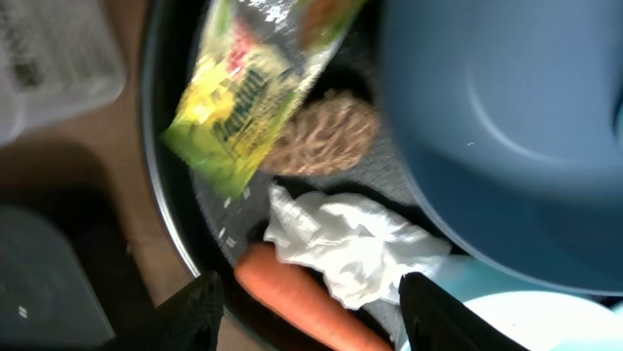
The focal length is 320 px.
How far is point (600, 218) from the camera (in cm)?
15.6
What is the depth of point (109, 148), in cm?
19.6
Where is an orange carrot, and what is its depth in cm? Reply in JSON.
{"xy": [311, 302], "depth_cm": 19.4}
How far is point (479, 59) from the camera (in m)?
0.146
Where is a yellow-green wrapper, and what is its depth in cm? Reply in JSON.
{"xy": [248, 97], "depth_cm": 14.8}
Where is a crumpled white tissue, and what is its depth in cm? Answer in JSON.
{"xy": [355, 244], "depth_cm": 17.7}
